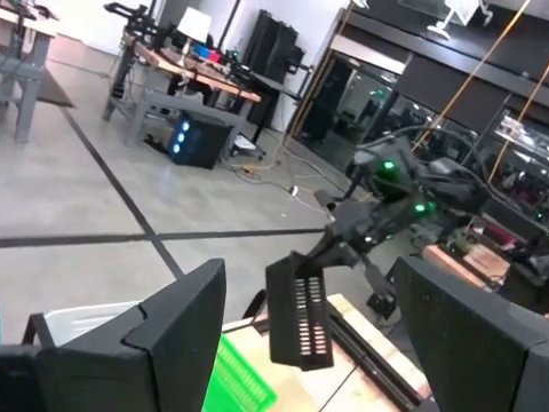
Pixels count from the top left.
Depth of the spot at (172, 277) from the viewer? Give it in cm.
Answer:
220.1 centimeters.
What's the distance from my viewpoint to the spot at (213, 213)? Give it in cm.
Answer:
316.7 centimeters.
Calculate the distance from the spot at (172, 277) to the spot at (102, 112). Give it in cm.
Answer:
260.7 centimeters.
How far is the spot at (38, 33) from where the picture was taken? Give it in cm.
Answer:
250.8 centimeters.
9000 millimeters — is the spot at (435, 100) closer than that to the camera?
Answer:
Yes.
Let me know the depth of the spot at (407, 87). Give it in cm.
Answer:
505.9 centimeters.
